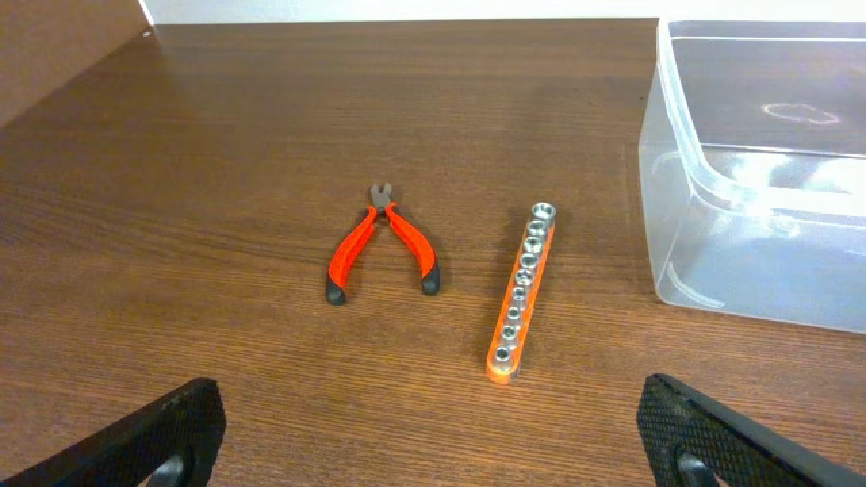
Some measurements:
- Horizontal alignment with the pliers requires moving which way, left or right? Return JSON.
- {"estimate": "left"}
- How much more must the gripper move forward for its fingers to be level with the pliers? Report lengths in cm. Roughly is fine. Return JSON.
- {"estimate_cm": 23}
